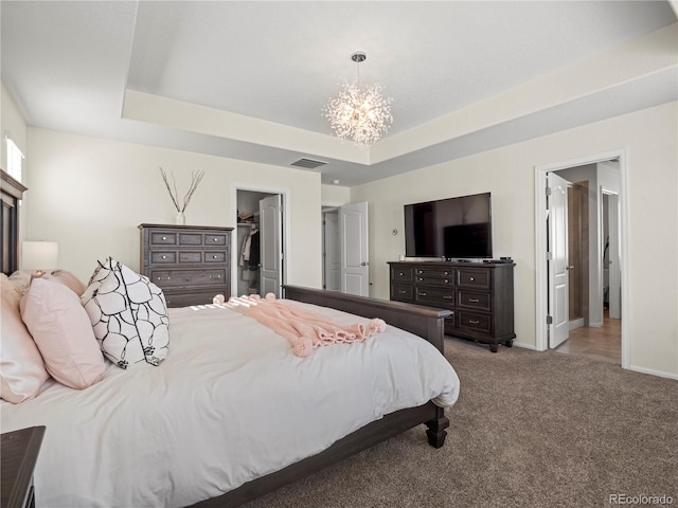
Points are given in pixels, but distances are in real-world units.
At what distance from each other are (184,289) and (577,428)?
363cm

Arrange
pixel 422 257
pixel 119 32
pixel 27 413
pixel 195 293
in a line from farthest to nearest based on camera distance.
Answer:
pixel 422 257
pixel 195 293
pixel 119 32
pixel 27 413

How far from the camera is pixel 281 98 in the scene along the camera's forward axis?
141 inches

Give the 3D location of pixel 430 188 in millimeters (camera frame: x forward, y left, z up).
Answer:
(5195, -1344, 955)

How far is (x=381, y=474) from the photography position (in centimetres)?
179

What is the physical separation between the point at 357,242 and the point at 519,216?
2642 mm

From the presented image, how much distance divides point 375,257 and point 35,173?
4.64m

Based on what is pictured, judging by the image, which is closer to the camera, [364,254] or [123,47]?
[123,47]

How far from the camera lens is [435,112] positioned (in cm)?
395

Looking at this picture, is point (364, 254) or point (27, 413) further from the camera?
point (364, 254)

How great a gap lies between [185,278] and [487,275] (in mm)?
3347

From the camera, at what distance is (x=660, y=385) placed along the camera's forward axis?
292 centimetres

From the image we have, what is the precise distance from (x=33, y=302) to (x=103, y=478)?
0.66 m

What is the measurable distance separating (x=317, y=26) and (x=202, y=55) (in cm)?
99

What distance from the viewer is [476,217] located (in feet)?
14.4

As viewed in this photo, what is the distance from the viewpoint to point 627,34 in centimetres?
262

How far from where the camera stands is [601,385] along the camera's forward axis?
293 centimetres

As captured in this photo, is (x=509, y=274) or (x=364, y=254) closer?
(x=509, y=274)

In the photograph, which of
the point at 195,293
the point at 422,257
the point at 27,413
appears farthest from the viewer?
the point at 422,257

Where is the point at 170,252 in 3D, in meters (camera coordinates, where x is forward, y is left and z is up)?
(3.77, 1.80, 0.02)

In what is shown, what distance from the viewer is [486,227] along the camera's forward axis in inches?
169

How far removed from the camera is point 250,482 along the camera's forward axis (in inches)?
56.5

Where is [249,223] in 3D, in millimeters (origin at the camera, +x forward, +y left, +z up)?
(5883, 1486, 501)
